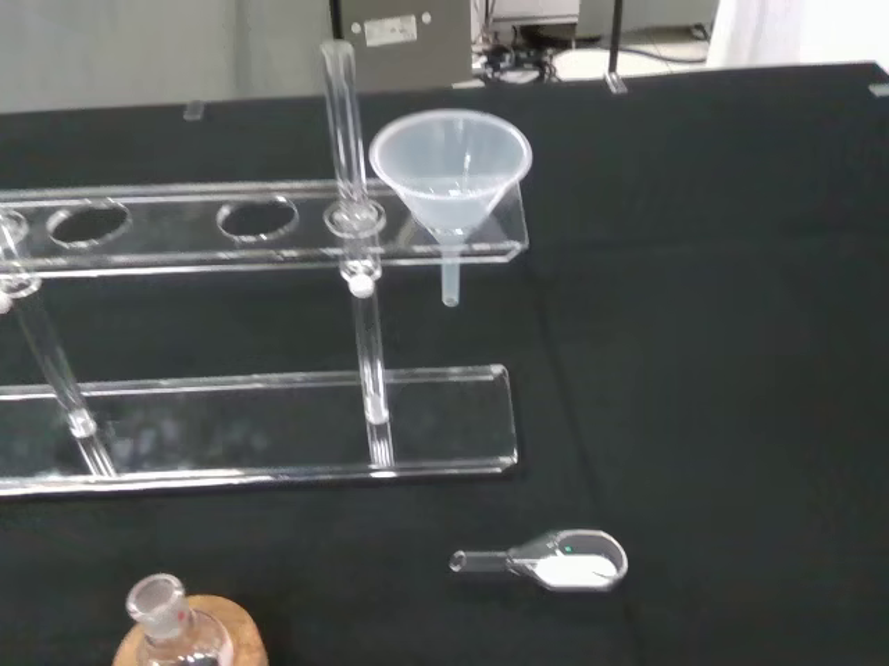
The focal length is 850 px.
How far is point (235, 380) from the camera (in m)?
0.65
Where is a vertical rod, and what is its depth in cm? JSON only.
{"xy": [343, 132], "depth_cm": 45.9}
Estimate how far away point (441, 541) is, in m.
0.54
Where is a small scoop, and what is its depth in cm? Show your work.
Position in the image: (549, 562)
Opposite edges: (450, 560), (627, 560)
Apparent size = 627 - 450 = 177 px
Physical size: about 10.8 cm
Depth = focal length * physical size / apparent size = 850 * 10.8 / 177 = 51.9 cm
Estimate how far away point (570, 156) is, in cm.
90.1
